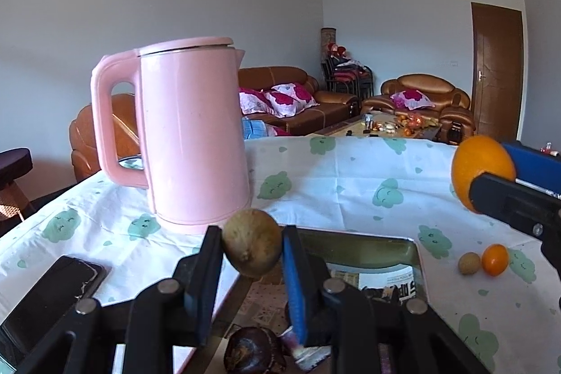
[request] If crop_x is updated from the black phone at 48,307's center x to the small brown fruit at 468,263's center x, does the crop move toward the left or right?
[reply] right
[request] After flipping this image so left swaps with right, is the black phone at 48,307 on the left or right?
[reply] right
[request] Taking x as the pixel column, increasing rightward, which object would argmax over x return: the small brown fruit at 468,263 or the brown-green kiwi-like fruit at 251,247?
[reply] the small brown fruit
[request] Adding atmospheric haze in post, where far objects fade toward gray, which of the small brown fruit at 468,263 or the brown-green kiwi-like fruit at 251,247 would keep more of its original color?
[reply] the brown-green kiwi-like fruit
